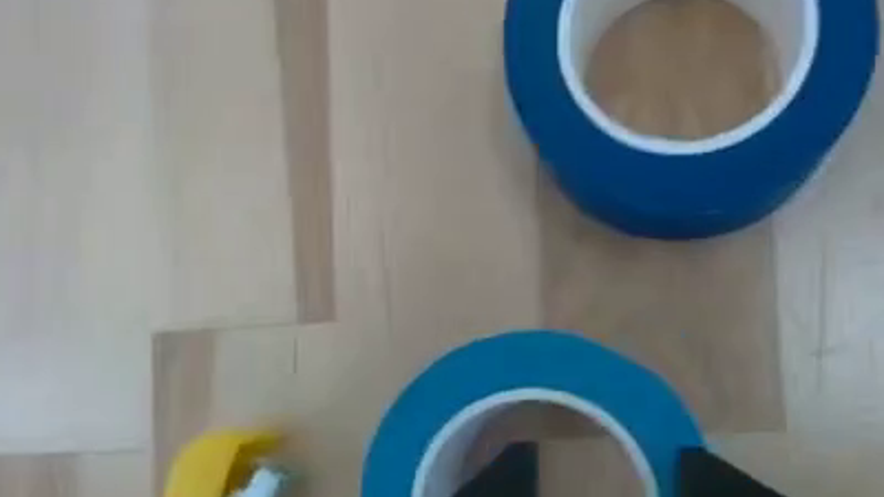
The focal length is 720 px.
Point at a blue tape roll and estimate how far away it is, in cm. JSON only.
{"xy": [664, 188], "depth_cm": 12.0}
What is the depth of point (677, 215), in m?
0.123
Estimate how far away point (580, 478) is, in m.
0.142
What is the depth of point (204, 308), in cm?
15.8
